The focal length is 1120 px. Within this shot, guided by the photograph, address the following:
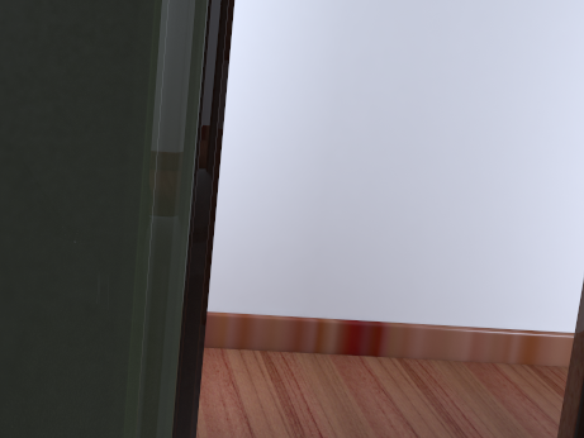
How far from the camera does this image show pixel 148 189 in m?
0.97

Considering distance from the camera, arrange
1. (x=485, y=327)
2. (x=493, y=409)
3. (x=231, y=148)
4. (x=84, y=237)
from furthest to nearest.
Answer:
(x=485, y=327), (x=231, y=148), (x=493, y=409), (x=84, y=237)

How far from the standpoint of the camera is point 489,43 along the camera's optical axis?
3385mm

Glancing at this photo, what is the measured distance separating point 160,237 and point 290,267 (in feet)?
8.06

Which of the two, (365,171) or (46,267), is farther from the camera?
(365,171)

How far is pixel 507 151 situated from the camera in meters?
3.46

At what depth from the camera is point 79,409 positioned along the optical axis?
3.27 feet

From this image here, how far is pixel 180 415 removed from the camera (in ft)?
6.16

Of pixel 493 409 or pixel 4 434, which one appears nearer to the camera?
pixel 4 434

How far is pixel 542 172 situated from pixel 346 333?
785 mm

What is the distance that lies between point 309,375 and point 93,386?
7.53ft

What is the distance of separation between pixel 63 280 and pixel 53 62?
0.19m

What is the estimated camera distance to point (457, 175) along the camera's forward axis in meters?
3.45

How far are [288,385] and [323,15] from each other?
3.52ft

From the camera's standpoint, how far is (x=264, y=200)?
11.1ft

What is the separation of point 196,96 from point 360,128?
2.44 metres

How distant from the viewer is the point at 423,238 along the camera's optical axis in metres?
3.47

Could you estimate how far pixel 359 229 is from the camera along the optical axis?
3437 mm

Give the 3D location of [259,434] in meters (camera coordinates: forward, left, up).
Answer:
(2.76, 0.08, -0.54)

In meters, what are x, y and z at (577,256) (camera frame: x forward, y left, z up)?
(3.56, -0.90, -0.12)

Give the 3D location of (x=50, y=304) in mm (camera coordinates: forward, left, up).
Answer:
(975, 211, -75)

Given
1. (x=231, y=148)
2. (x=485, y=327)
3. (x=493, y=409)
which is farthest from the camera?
(x=485, y=327)

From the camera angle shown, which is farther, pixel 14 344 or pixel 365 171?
pixel 365 171
